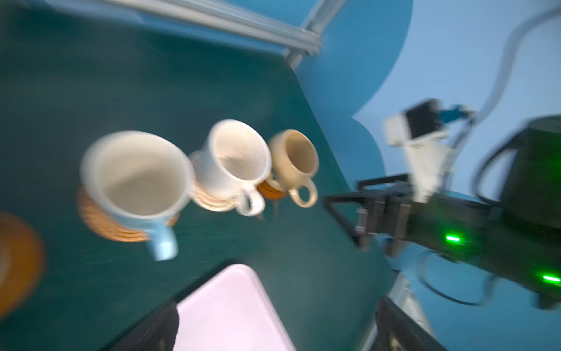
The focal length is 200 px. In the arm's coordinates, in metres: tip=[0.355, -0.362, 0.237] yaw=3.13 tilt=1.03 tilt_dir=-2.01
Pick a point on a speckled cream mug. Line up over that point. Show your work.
Speckled cream mug: at (293, 150)
Going straight down, the gripper lands at: (177, 297)
Offset right in the image ≈ 0.146 m
Offset up in the image ≈ 0.235 m
Image right, in the arm's axes = (cos(yaw), sin(yaw)) = (cos(3.13), sin(3.13)) = (-1.000, 0.012)
Image up, in the arm's axes = (-sin(yaw), cos(yaw)) = (-0.012, -1.000)
Move = offset right × image right + offset up × image up = 0.146 × (-1.000, 0.012) + 0.235 × (-0.012, -1.000) = (-0.149, -0.233) m
Target = tip + move = (0.355, -0.362) + (-0.149, -0.233) = (0.206, -0.595) m
Length of the move = √((-0.149)² + (-0.233)²) = 0.277 m
Lined up already (within 0.02 m)? 0.277 ≥ 0.02, so no
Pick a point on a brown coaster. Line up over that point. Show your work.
Brown coaster: at (102, 224)
Going straight down, the gripper lands at: (177, 297)
Offset right in the image ≈ -0.099 m
Offset up in the image ≈ 0.076 m
Image right, in the arm's axes = (cos(yaw), sin(yaw)) = (cos(3.13), sin(3.13)) = (-1.000, 0.012)
Image up, in the arm's axes = (-sin(yaw), cos(yaw)) = (-0.012, -1.000)
Move = offset right × image right + offset up × image up = -0.099 × (-1.000, 0.012) + 0.076 × (-0.012, -1.000) = (0.098, -0.077) m
Target = tip + move = (0.355, -0.362) + (0.098, -0.077) = (0.453, -0.439) m
Length of the move = √(0.098² + (-0.077)²) = 0.125 m
Lined up already (within 0.02 m)? 0.125 ≥ 0.02, so no
